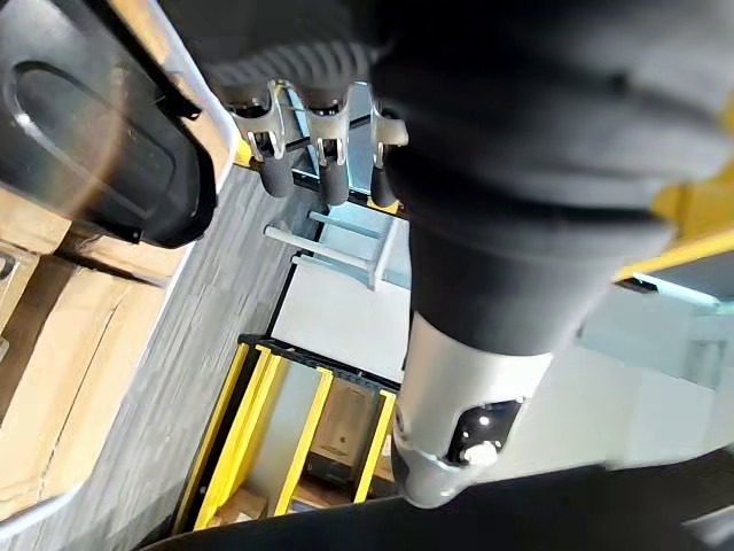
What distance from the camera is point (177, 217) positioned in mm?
419

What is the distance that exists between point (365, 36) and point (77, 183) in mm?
311

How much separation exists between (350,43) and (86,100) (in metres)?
0.285

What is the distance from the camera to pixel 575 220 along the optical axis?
56mm

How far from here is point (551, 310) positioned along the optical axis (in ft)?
0.218

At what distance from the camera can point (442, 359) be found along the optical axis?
0.266 ft

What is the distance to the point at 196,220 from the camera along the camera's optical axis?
17.96 inches

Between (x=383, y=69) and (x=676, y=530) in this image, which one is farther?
(x=676, y=530)

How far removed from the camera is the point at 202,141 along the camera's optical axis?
1.341 feet

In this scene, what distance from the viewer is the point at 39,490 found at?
34.2 cm

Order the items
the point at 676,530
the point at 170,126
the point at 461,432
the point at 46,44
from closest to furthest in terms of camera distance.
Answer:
the point at 461,432 → the point at 676,530 → the point at 46,44 → the point at 170,126

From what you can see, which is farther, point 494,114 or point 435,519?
point 435,519

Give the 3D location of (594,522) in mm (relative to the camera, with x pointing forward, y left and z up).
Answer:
(138, -88, -96)

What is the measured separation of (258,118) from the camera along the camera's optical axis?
0.131 metres

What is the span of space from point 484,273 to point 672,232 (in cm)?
3.3

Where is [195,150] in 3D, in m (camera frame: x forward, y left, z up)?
(0.401, 0.211, 0.155)

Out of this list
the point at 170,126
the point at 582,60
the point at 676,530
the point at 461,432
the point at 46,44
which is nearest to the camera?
the point at 582,60

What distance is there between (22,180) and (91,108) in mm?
70

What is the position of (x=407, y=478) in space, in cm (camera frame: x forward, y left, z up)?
(11.6, -1.0, -6.5)

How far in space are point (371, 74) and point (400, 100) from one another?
0.010 metres

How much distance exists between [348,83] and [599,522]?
0.594 feet

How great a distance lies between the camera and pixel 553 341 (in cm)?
7.3

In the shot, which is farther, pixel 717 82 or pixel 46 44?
pixel 46 44
